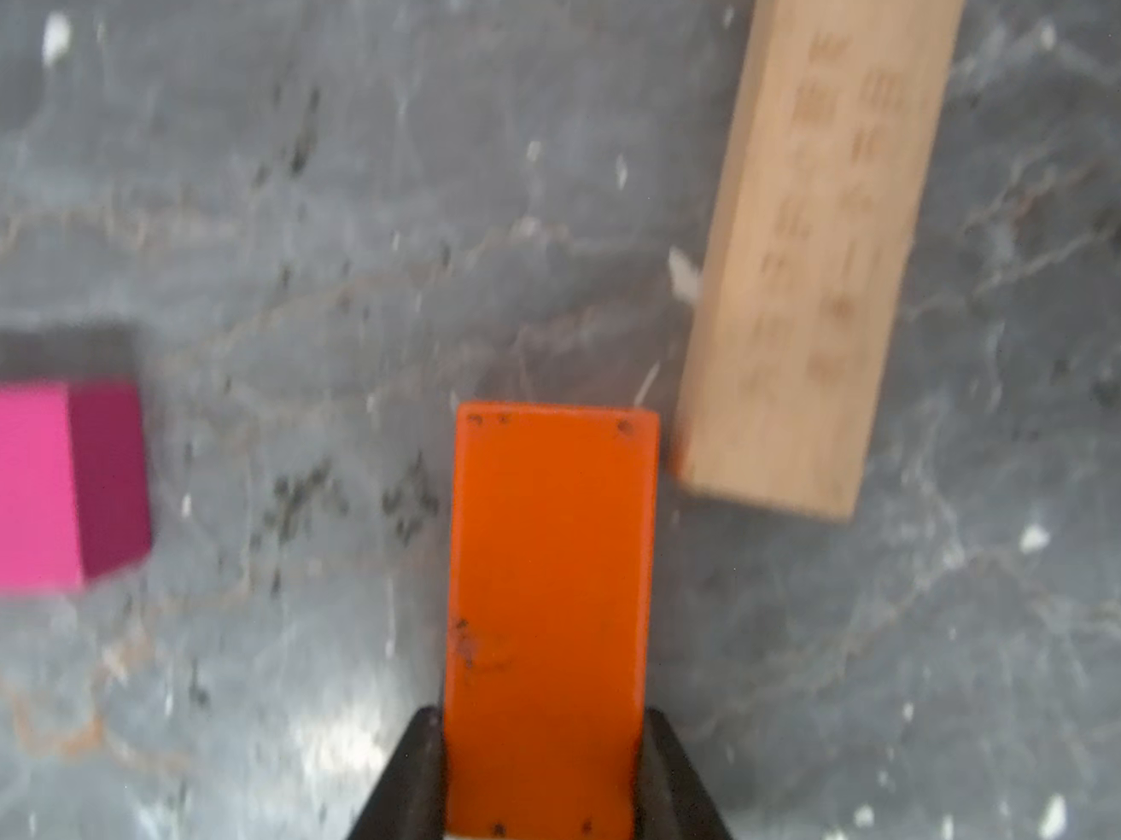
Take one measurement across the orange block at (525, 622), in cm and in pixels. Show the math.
Real size ≈ 2.8 cm
Opposite edges: (449, 619), (646, 629)
Apparent size = √((646 - 449)² + (629 - 619)²) = 197 px
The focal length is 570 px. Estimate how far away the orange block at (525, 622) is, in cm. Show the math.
Distance = focal length · real size / apparent size = 570 · 2.8 / 197 = 8.1 cm
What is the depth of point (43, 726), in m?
0.100
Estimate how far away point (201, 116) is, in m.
0.093
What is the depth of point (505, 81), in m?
0.091
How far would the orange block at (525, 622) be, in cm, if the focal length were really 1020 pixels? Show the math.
Distance = focal length · real size / apparent size = 1020 · 2.8 / 197 = 14.5 cm
